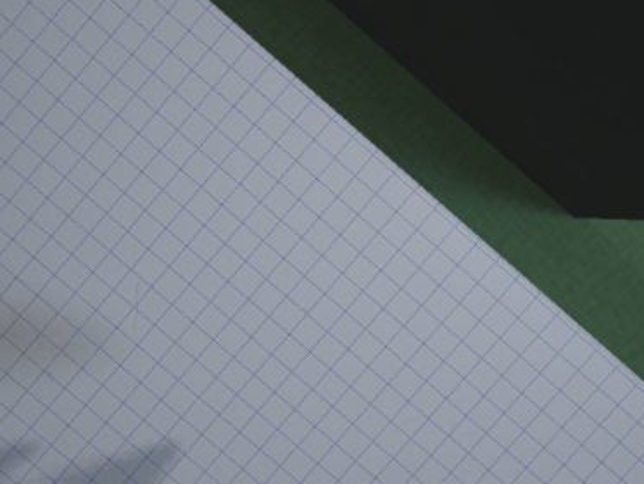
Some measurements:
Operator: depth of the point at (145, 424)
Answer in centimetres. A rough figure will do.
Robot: 24 centimetres.
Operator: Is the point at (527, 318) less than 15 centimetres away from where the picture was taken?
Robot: No.
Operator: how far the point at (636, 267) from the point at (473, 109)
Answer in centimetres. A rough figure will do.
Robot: 51 centimetres.
